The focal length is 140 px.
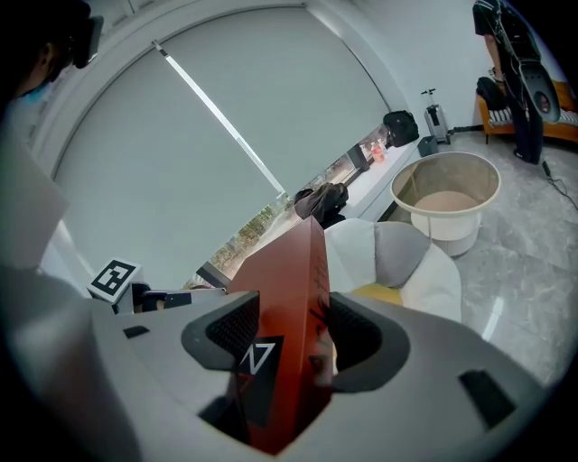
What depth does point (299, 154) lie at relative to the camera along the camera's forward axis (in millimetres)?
905

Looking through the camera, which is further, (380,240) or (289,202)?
(289,202)

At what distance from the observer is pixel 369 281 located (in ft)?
2.101

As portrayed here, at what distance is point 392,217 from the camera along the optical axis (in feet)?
3.474

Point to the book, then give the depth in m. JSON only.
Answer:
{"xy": [289, 307], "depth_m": 0.103}

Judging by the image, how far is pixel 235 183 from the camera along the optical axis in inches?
31.84

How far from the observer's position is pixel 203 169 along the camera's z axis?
2.357 feet

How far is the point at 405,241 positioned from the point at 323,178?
2.975ft

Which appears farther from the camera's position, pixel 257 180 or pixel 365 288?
pixel 257 180

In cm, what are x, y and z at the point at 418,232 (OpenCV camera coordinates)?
(55.7, 2.4, 48.3)

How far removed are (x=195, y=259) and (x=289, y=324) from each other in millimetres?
1002

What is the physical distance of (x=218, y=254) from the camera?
106.2 centimetres

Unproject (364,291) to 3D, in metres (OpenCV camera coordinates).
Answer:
(0.363, 0.335, 0.618)

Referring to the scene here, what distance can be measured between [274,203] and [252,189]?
12.11 inches

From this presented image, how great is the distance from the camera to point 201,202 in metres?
0.760

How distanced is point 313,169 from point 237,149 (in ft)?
1.798

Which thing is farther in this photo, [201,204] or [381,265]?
[201,204]

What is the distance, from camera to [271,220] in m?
1.202
